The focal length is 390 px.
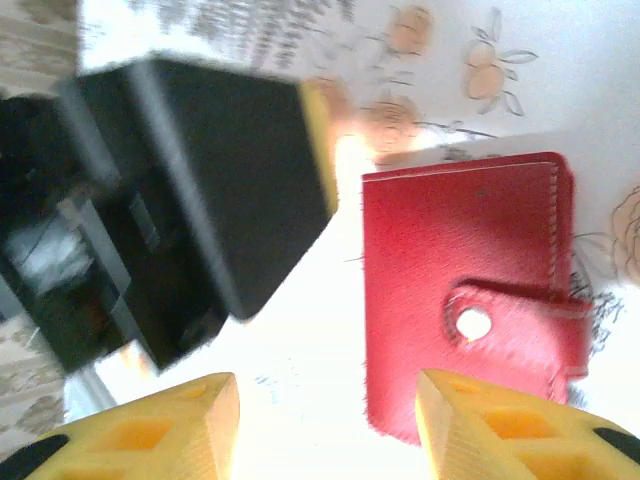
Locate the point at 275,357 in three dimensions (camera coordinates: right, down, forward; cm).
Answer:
(-2.8, 6.9, 22.9)

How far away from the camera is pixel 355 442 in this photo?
0.19 metres

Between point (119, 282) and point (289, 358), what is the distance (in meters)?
0.15

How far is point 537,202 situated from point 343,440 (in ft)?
0.49

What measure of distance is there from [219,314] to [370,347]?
0.08 meters

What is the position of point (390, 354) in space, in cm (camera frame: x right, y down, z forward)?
(2.6, 4.4, 15.1)

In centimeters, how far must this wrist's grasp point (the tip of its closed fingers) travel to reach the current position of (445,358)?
5.9

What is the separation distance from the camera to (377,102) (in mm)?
167

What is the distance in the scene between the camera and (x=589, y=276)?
12.0cm

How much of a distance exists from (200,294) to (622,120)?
0.413 ft

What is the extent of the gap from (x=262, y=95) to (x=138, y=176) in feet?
0.10

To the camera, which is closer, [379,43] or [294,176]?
[294,176]

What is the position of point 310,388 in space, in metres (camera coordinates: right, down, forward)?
(-0.007, 0.080, 0.211)

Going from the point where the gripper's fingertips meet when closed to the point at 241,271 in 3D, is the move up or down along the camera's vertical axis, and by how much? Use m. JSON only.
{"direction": "up", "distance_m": 0.028}

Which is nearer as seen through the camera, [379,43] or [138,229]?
[138,229]

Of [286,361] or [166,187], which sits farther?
[286,361]

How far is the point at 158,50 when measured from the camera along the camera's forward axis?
11.52 inches

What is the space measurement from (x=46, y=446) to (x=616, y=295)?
143mm

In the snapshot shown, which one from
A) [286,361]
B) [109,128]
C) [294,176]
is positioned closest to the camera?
[109,128]

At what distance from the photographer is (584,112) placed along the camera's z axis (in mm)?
117

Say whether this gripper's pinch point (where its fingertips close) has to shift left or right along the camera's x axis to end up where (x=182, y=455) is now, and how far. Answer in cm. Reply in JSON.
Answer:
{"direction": "left", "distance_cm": 2.3}

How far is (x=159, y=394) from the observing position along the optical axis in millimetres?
78

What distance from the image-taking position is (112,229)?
7.4 centimetres

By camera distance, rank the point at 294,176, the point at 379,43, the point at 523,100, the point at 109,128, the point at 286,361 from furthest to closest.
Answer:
the point at 286,361 > the point at 379,43 > the point at 523,100 > the point at 294,176 > the point at 109,128

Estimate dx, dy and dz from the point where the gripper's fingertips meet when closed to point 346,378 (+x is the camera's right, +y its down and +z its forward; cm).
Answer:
(1.0, 3.3, 9.9)

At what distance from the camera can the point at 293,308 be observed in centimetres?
21.5

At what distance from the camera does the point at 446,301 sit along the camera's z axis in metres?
0.13
